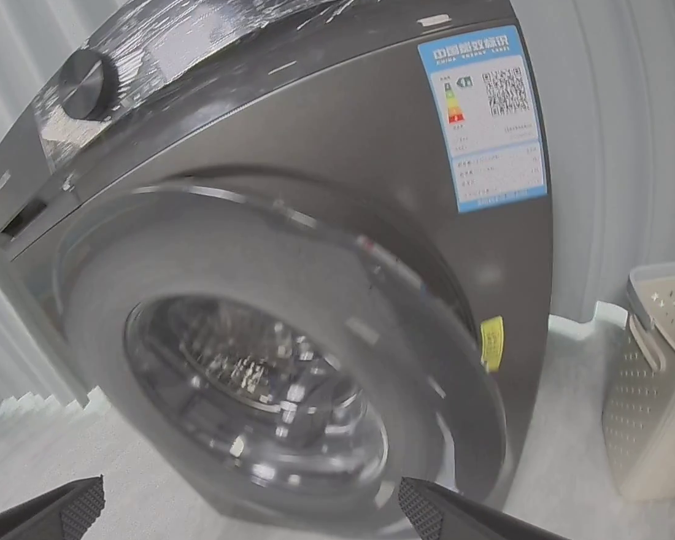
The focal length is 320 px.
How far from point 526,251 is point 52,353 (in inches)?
60.38

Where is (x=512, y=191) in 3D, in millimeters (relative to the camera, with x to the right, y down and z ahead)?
(122, -56, 219)

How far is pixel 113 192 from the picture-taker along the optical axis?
239mm

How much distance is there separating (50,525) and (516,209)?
290 mm

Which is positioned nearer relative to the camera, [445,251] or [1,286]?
[445,251]

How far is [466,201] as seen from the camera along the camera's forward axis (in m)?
0.227

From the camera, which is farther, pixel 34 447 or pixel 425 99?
pixel 34 447

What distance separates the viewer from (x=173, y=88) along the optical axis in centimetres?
19.6

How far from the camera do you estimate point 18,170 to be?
0.223m

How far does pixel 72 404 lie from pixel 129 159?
1702 millimetres

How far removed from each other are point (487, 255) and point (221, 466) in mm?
460

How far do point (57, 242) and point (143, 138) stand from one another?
18.0 cm

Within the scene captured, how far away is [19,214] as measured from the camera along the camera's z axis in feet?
0.813

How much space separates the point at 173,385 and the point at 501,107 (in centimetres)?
45.8

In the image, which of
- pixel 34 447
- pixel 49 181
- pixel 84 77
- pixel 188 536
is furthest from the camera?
pixel 34 447

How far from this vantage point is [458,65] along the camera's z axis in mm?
188

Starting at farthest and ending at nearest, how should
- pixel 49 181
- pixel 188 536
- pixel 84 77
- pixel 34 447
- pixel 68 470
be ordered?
pixel 34 447 > pixel 68 470 > pixel 188 536 > pixel 49 181 > pixel 84 77

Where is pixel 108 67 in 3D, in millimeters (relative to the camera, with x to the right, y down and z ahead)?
(-156, -163, 180)

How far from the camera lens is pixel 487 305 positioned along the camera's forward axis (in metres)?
0.260

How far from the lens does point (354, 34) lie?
0.600ft

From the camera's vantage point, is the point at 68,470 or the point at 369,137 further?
the point at 68,470

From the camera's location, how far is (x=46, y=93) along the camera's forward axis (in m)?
0.197

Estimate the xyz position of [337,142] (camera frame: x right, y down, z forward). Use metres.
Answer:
(0.003, -0.086, 0.217)
